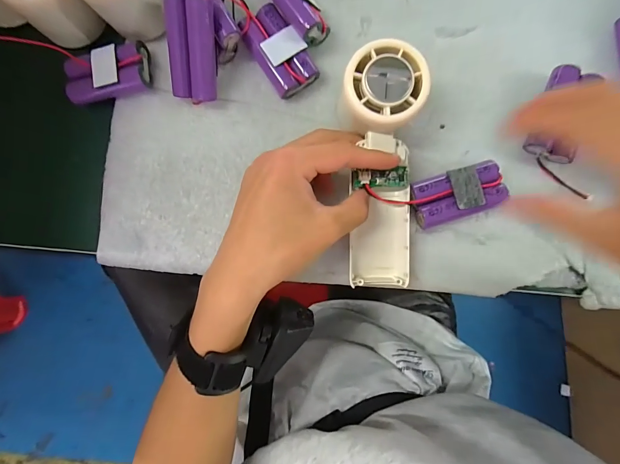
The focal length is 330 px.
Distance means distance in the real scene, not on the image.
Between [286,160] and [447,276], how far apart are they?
0.503ft

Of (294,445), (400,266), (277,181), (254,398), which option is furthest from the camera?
(254,398)

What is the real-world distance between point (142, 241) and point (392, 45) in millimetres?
229

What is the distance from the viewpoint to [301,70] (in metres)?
0.247

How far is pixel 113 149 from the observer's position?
256 millimetres

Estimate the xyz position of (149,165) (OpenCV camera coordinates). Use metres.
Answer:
(-0.126, -0.053, 0.256)

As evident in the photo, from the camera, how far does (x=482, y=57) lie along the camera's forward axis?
26.5 cm

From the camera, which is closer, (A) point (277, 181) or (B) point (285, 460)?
(A) point (277, 181)

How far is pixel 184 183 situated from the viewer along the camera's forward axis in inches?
10.13

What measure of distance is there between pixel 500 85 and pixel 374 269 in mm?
181

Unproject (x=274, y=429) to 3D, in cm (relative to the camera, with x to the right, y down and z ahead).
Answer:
(-3.8, 20.7, 36.0)

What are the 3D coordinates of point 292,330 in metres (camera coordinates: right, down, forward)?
(-0.013, 0.070, 0.242)

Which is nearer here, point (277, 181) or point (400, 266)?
point (277, 181)

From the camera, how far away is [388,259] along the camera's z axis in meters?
0.254

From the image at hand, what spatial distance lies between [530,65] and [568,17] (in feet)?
0.165

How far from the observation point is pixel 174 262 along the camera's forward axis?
0.259 meters

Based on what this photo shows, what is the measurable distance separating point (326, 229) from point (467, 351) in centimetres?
32.6

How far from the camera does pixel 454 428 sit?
0.273 m

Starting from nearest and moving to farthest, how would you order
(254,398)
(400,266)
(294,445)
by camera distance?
(400,266) < (294,445) < (254,398)

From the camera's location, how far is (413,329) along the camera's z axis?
0.419 m

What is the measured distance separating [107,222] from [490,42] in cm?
34.1

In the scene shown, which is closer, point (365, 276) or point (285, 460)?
point (365, 276)

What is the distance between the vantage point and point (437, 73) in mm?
263
